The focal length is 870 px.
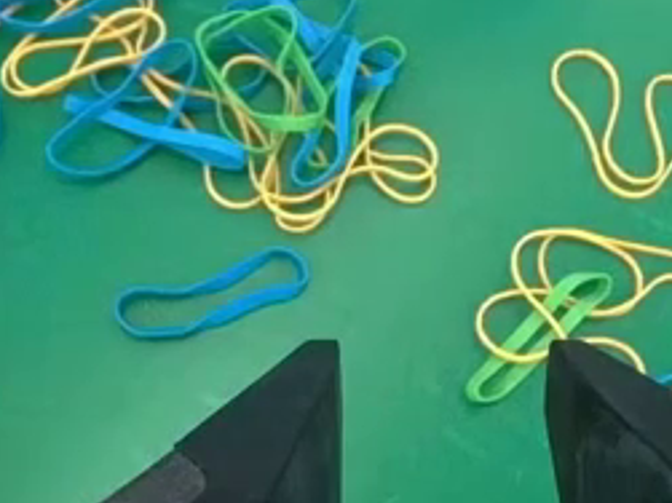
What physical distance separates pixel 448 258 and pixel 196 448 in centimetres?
29.9

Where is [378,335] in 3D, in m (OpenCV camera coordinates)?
(0.018, 0.034, 0.353)

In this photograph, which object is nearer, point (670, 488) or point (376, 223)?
point (670, 488)

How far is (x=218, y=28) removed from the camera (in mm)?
384

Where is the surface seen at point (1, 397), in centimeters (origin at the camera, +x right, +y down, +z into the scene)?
(-12.5, 5.5, 33.0)

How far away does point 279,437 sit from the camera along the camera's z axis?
3.07 inches

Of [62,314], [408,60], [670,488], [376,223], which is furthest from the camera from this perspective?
[408,60]

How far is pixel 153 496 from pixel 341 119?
312 millimetres

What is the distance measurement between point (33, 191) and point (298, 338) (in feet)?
0.413

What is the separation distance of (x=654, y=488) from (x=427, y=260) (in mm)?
294

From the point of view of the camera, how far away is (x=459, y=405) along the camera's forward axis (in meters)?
0.345

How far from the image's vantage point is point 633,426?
3.10 inches

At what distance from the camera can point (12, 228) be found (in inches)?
13.99

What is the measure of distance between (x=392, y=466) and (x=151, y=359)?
0.102m

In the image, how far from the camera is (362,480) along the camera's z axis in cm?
33.1

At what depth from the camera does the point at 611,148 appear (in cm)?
39.7

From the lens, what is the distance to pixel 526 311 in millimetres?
362

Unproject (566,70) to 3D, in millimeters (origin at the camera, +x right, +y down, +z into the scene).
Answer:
(111, -87, 411)

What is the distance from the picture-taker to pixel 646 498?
0.076m

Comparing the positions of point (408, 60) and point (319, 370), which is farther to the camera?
point (408, 60)

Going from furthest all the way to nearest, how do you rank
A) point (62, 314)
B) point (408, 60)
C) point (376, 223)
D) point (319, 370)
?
point (408, 60) → point (376, 223) → point (62, 314) → point (319, 370)

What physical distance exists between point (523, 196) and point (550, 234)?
21 millimetres

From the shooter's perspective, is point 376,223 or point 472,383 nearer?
point 472,383
